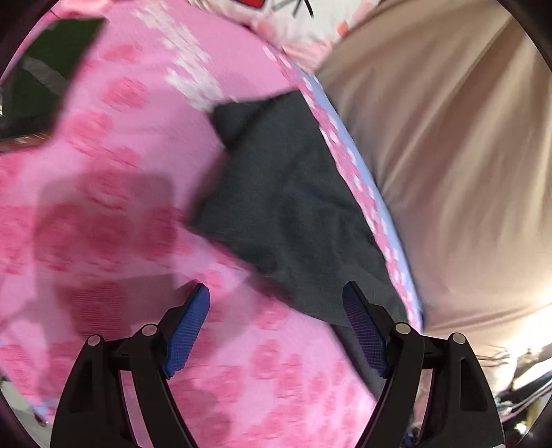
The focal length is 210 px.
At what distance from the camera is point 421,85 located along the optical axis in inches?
11.76

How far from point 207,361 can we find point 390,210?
23.40 inches

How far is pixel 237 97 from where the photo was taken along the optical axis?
189mm

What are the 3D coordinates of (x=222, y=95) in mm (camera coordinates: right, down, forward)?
(-53, -133, 172)

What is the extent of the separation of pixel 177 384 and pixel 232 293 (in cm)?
7.0

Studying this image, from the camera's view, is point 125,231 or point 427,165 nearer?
point 125,231

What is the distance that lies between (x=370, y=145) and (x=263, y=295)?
0.49 meters

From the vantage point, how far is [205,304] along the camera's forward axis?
0.350 ft

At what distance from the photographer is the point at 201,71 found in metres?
0.16

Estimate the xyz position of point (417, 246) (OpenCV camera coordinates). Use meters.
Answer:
(0.415, 0.042, 0.529)

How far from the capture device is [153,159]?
0.365ft

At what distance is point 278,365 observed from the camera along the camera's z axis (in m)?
0.14

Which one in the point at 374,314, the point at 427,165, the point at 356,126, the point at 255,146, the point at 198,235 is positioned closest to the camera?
the point at 374,314

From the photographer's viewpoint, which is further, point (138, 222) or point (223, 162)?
point (223, 162)

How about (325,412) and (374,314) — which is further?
(325,412)

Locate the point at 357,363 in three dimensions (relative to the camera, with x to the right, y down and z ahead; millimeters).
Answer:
(105, 170, 225)

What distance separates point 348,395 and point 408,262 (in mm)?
528

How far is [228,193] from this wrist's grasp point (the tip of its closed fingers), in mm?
67

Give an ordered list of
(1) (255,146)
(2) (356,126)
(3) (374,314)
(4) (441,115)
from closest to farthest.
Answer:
(3) (374,314) < (1) (255,146) < (4) (441,115) < (2) (356,126)

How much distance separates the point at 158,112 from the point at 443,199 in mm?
562

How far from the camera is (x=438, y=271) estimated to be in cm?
50.6

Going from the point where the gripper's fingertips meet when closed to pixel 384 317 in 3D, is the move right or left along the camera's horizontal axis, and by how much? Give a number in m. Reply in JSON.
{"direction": "right", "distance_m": 0.047}

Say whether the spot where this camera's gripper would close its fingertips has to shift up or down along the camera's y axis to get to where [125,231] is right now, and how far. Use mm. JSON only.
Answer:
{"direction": "up", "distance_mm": 35}

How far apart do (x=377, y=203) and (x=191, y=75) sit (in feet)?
1.54

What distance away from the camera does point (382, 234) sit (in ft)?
1.45

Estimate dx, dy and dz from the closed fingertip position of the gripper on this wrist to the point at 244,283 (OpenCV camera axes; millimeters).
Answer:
(-22, 0, 12)

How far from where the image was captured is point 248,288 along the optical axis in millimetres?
144
